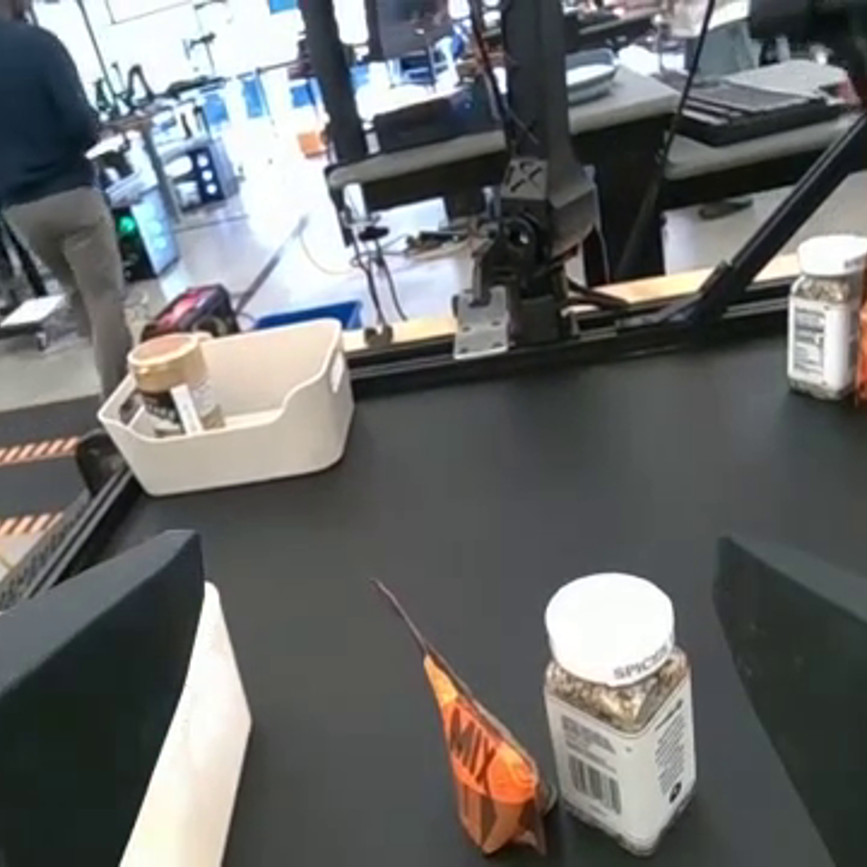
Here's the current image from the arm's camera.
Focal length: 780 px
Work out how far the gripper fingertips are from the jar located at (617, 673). 0.178 meters
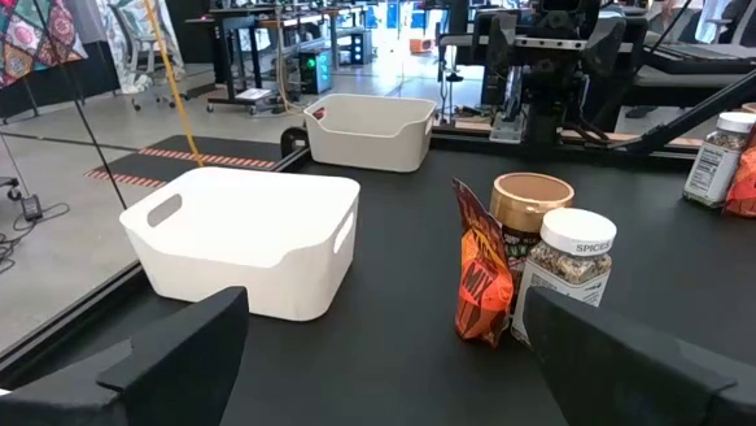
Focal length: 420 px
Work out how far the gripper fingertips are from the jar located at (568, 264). 0.215 meters
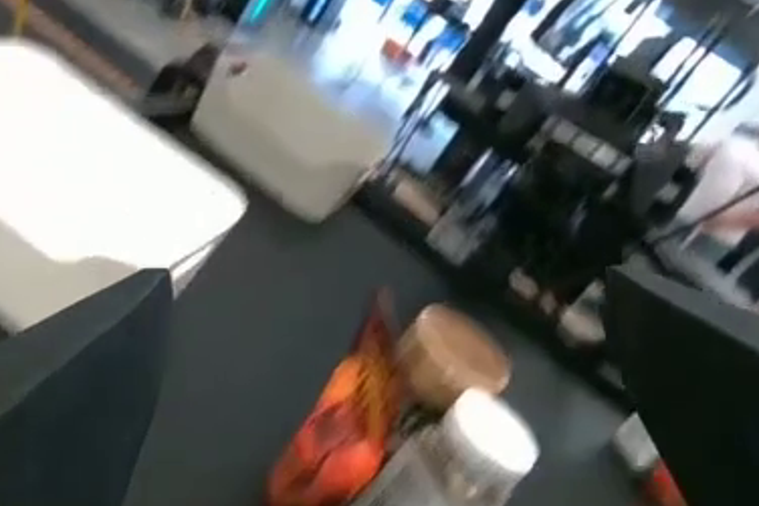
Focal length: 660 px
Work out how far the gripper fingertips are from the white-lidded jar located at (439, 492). 0.232 meters
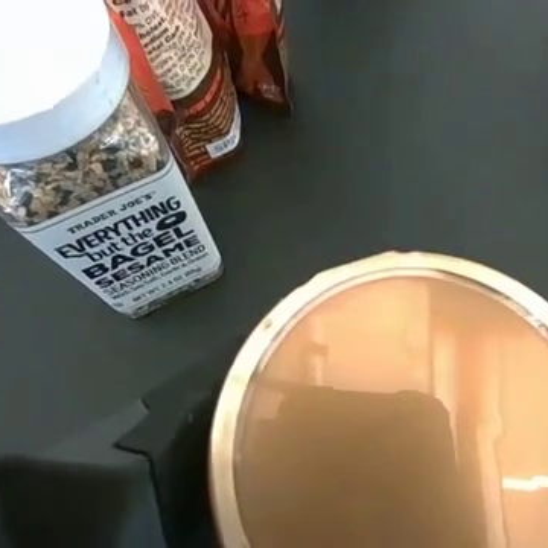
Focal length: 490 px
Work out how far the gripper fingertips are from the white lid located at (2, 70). 0.099 meters
